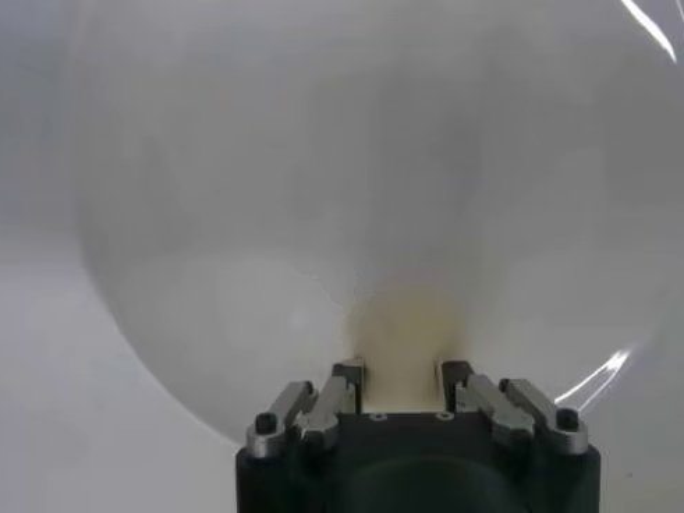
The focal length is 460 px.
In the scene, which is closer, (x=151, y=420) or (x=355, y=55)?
(x=355, y=55)

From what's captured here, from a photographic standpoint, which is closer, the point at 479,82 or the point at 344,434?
the point at 344,434

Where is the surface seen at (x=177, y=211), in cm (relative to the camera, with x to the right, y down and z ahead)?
(-7.9, -2.2, 22.8)

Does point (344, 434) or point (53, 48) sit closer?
point (344, 434)

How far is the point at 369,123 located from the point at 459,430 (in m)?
0.151

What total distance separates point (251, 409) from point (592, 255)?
201 millimetres

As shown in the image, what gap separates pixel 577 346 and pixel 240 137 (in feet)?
0.693

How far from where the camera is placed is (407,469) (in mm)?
131

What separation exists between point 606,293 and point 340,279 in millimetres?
148

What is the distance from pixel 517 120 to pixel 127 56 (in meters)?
0.188

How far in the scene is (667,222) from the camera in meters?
0.235

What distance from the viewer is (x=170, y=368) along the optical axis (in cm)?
22.8

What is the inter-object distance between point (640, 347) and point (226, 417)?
232 millimetres

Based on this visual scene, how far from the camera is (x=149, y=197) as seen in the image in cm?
22.4

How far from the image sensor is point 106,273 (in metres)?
0.218

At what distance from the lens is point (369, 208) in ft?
0.780

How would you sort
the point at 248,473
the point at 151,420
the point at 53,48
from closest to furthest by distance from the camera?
the point at 248,473
the point at 53,48
the point at 151,420

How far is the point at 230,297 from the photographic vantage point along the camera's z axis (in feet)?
0.782

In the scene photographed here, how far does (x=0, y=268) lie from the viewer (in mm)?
237

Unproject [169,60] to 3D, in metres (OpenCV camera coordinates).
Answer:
(-0.077, -0.088, 0.215)

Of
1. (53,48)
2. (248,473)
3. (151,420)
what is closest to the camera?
(248,473)

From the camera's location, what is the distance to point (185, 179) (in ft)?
0.743

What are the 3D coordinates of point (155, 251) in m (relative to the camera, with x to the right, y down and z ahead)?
(-0.089, -0.002, 0.227)
